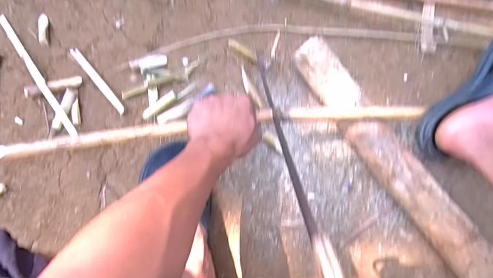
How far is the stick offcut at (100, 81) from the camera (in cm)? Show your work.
Edge pixels: (70, 48), (124, 112)
True span ≈ 13.7 cm
Span in pixels = sqrt((124 - 70)^2 + (112 - 48)^2) = 84 px
Focal length ≈ 330 px
Distance = focal length * true span / span in pixels = 330 * 13.7 / 84 = 53.8 cm
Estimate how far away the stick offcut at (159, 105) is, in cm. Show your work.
Edge pixels: (143, 118), (175, 93)
True span ≈ 6.7 cm
Span in pixels = sqrt((175 - 143)^2 + (118 - 93)^2) = 41 px
Distance = focal length * true span / span in pixels = 330 * 6.7 / 41 = 53.9 cm
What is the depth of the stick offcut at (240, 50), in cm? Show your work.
Edge pixels: (228, 40), (256, 61)
True span ≈ 6.0 cm
Span in pixels = sqrt((256 - 228)^2 + (61 - 40)^2) = 35 px
Distance = focal length * true span / span in pixels = 330 * 6.0 / 35 = 56.6 cm
